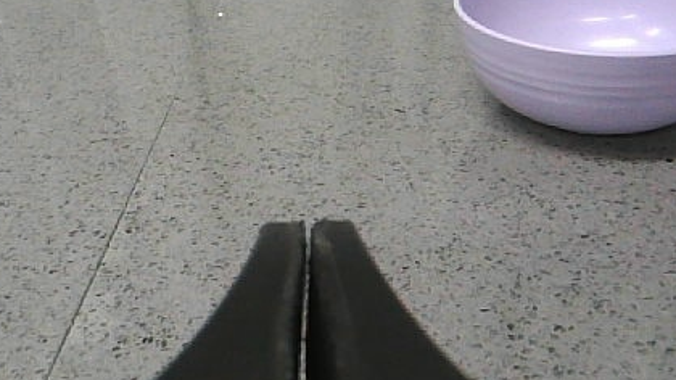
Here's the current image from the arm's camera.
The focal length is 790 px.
<question>So is the bowl left of the fingers, or right of them? Tell me briefly.</question>
<answer>That's right.</answer>
<question>In the approach direction, what's the distance between the fingertips and the bowl? Tell me briefly.</question>
<answer>The bowl: 315 millimeters.</answer>
